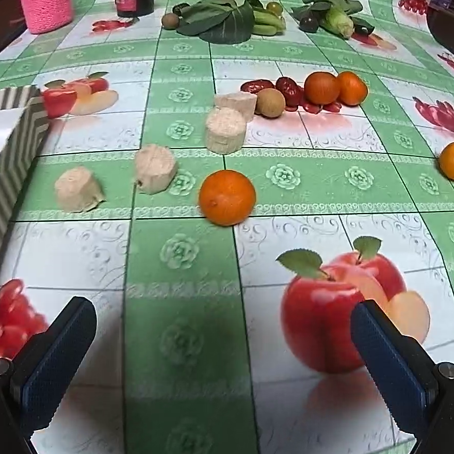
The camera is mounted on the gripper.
Question: On screen, is the orange located at (226, 198) positioned down or up compared with the brown round fruit located at (270, 106)?
Answer: Down.

Question: Is a finger opening of 0.67 in too small for the orange located at (226, 198)?
Answer: Yes.

